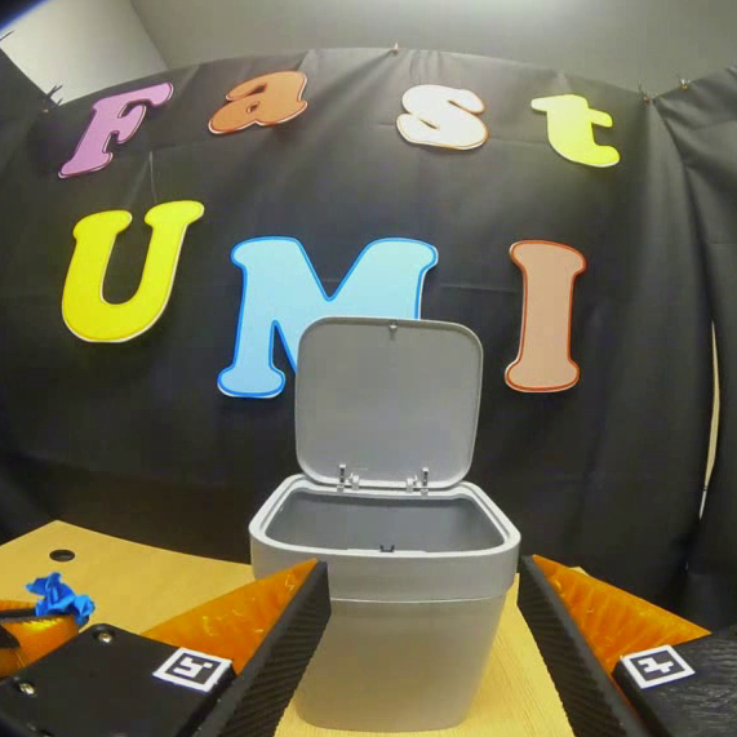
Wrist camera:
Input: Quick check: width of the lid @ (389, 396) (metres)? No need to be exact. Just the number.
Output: 0.20
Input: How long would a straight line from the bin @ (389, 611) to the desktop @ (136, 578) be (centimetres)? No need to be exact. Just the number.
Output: 56
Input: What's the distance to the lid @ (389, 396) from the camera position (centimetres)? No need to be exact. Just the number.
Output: 43
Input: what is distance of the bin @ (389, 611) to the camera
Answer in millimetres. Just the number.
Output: 258
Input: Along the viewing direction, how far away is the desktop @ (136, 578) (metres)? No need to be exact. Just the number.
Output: 0.51
